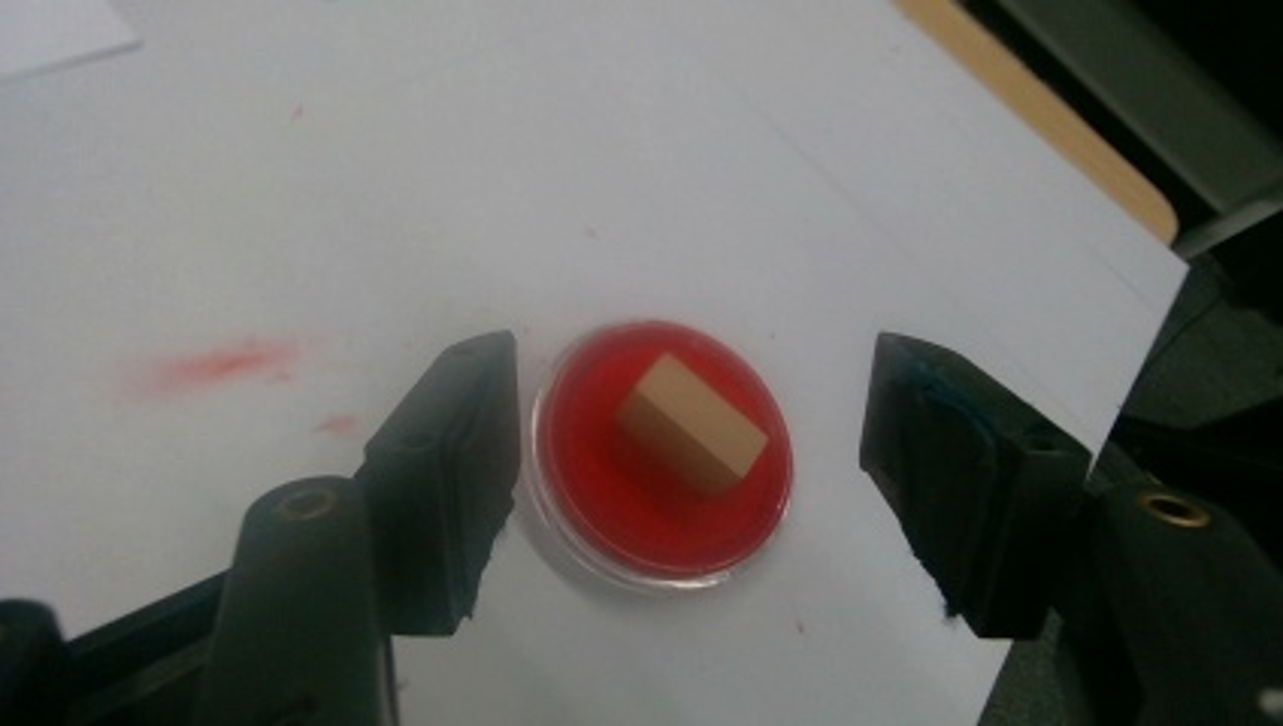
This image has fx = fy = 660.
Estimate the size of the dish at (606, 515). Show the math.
True size ≈ 7.7 cm
Edge pixels: (662, 322), (662, 582)
Size in the image = 582 - 322 = 260 px
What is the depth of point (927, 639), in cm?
20.5
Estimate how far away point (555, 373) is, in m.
0.186
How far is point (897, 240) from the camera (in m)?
0.284
